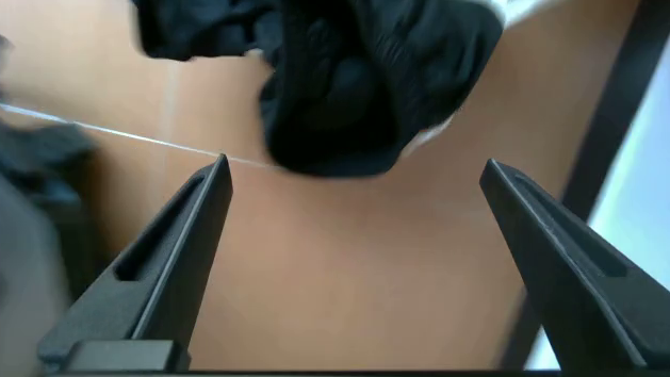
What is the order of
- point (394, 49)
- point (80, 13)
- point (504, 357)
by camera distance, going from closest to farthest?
point (394, 49) < point (80, 13) < point (504, 357)

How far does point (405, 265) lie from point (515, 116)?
0.39 metres

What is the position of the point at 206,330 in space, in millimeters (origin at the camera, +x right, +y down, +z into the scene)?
(-288, 318, 764)

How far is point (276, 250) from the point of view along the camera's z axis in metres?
0.73

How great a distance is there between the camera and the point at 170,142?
65.2cm

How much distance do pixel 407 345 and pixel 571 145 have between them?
1.917 feet

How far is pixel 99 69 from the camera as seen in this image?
608 mm

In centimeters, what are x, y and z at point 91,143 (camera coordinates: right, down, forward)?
(-45.7, -8.5, 63.5)

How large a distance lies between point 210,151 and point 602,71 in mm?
805

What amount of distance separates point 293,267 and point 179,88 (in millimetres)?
421

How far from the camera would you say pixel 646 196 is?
60.1 centimetres

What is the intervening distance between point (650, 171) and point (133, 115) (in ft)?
3.08

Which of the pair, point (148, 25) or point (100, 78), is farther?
point (100, 78)

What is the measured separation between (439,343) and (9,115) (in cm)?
101.3

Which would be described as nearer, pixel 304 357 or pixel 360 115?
pixel 360 115

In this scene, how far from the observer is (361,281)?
770 millimetres

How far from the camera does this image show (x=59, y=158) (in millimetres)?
571

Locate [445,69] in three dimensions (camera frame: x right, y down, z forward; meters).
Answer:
(0.099, -0.106, 0.306)

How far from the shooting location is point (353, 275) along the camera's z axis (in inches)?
30.06

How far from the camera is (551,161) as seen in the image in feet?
2.44

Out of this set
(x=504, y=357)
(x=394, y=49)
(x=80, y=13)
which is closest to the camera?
(x=394, y=49)

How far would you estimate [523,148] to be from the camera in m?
0.73
